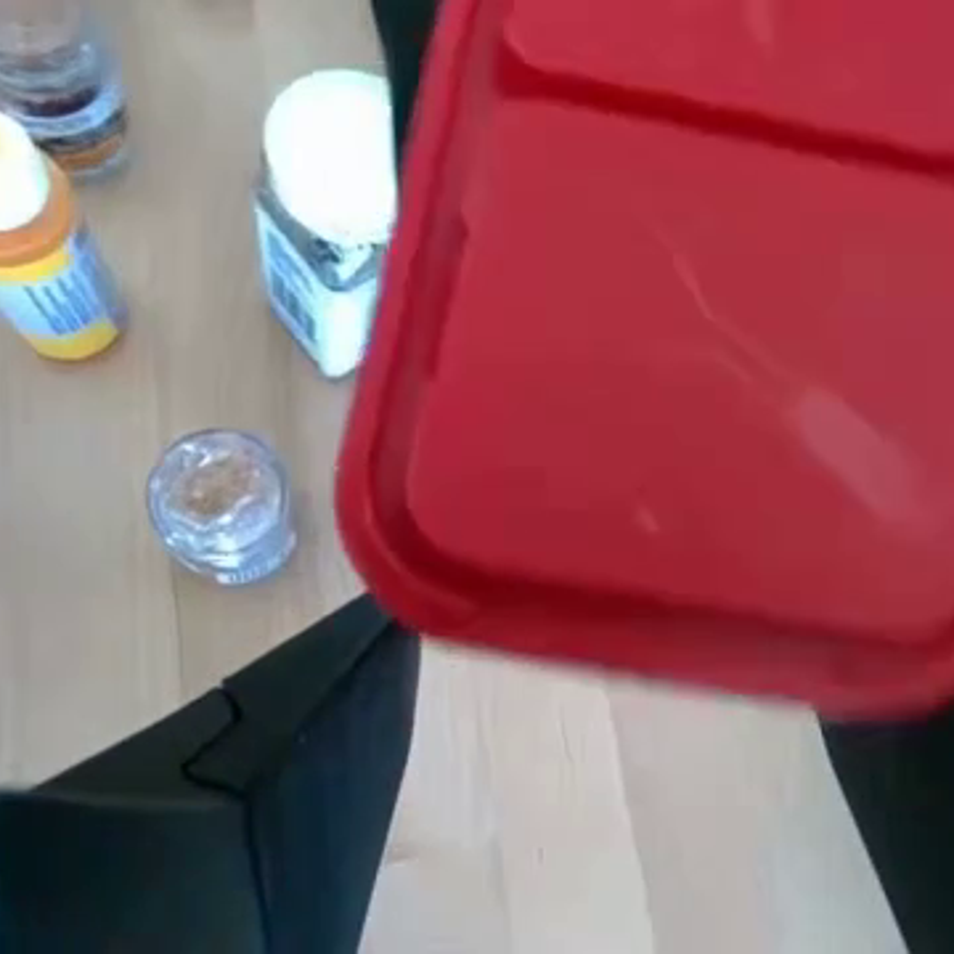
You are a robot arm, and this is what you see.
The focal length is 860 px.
1. The lid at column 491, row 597: nearer than 2.8 centimetres to the end effector's fingertips?
no
